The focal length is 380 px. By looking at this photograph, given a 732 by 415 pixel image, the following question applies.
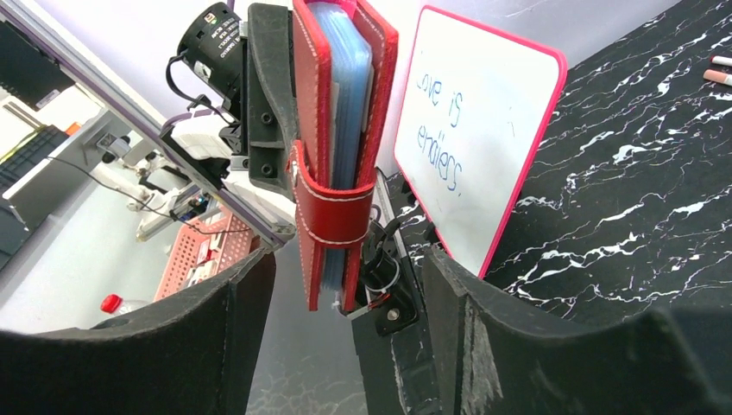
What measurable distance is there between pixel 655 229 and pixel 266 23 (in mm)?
484

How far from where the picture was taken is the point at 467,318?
8.9 cm

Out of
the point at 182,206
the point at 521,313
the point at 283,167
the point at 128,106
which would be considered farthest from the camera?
the point at 182,206

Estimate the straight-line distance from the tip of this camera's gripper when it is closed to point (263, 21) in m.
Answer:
0.139

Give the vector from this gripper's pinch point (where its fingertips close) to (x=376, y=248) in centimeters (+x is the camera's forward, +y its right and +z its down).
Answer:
(39.5, 2.2, 3.6)

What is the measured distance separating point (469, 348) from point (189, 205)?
1.373m

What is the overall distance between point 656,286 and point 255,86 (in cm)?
45.3

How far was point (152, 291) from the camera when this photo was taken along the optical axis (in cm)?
253.8

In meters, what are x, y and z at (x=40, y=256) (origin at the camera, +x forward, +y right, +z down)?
(2.058, -1.817, 0.250)

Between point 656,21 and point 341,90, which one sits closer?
point 341,90

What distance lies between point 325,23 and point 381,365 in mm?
508

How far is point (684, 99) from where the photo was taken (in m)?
0.536

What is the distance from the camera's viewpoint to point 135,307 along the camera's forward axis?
0.666 metres

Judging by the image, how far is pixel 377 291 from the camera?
603mm

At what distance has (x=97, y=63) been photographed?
2.074 feet

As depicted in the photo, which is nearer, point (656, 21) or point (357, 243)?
point (357, 243)

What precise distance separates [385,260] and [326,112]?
1.656 ft

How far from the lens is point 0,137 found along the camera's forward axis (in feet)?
7.130

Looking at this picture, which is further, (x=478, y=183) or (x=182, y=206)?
(x=182, y=206)

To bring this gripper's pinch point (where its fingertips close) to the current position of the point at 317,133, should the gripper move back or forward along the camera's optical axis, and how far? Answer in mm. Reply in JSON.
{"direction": "back", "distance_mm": 49}

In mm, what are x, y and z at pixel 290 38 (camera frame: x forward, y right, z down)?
(205, -42, -95)

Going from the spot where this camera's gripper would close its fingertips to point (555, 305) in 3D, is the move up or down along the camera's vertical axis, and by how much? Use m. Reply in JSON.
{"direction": "down", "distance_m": 0.097}

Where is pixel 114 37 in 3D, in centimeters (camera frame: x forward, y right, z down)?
(62.8, -42.8, -29.5)

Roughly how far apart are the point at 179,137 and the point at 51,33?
0.995 ft

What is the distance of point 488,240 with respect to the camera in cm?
45.7

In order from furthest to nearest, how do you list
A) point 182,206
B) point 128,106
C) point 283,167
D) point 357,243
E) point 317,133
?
point 182,206 → point 128,106 → point 283,167 → point 357,243 → point 317,133

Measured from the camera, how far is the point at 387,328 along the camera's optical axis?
0.562 meters
